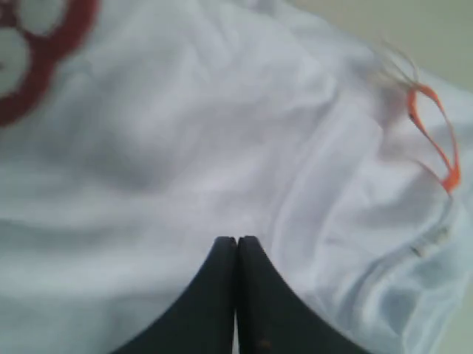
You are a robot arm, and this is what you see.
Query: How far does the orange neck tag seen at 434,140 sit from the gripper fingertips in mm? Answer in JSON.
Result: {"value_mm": 135}
